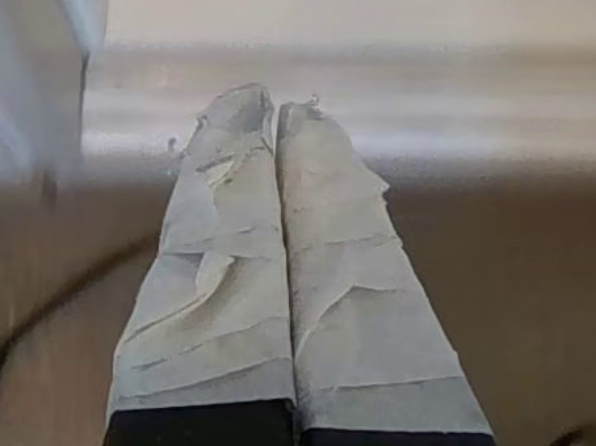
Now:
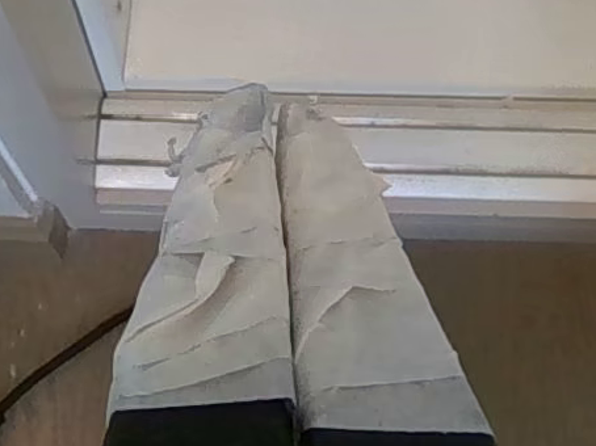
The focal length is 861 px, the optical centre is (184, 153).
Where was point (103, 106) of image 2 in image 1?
[86, 69]
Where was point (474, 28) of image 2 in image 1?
out of view
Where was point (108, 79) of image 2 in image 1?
[90, 45]
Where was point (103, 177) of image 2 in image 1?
[89, 142]
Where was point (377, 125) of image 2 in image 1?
[341, 83]
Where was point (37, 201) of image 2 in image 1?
[27, 166]
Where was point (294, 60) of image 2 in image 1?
[264, 22]
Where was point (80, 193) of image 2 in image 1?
[67, 155]
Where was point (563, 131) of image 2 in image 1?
[511, 87]
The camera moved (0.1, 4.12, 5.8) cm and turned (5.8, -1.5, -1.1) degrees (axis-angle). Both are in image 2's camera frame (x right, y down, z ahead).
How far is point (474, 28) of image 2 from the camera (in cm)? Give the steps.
In image 1: out of view, so can't triangulate
Depth ≈ 74.7 cm
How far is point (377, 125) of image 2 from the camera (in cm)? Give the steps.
In image 1: (341, 83)
Lens distortion: small
Corrected for the turn = (341, 83) rotated by (-5.8, 1.5, 1.1) degrees = (364, 173)
Parallax in y = 173 - 125 = 48 px
Pixels from centre = 173 - 153 = 20 px
Depth = (focal length * move down - pixels from centre * move ahead) / parallax = (861 * 4.12 - 20 * 5.8) / 48 = (3547.32 - 116) / 48 = 3431.32 / 48 = 71.5 cm
